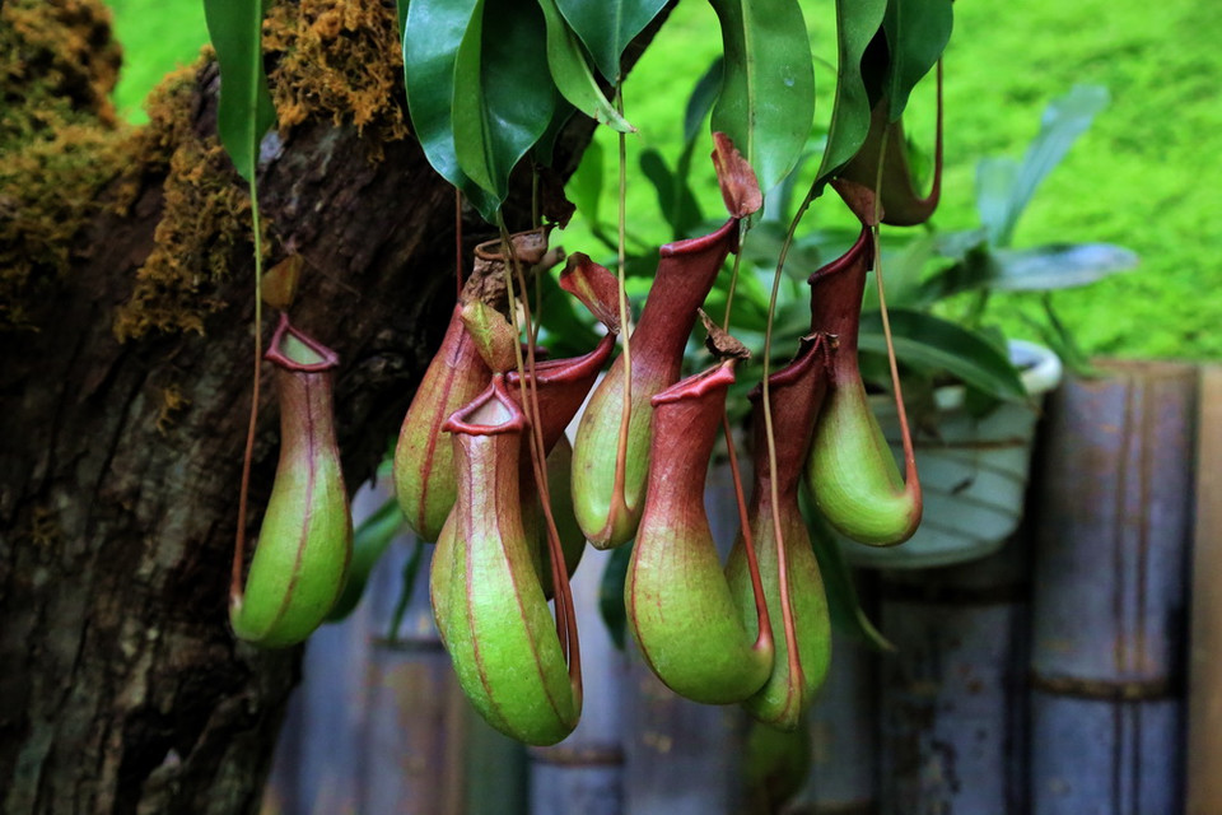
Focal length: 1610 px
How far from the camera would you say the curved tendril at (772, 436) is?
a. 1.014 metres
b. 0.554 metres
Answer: b
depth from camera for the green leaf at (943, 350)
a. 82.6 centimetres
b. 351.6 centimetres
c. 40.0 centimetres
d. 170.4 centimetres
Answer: a
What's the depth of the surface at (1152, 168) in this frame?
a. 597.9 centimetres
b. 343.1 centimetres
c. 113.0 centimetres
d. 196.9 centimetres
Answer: c
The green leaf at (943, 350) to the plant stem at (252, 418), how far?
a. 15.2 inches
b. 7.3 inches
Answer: a
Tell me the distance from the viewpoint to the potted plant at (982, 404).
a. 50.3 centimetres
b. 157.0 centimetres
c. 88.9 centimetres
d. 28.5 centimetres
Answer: c
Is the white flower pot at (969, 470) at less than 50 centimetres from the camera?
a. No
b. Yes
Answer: a
